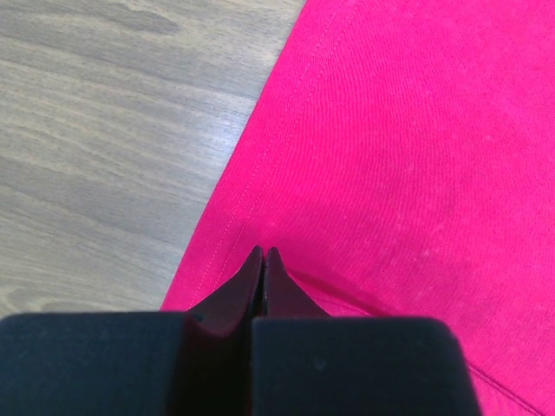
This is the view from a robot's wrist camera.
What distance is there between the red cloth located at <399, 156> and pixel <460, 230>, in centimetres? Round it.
5
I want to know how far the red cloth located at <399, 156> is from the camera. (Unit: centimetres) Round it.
16
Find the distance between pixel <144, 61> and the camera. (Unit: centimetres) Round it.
16
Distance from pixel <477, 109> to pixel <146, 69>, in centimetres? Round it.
16
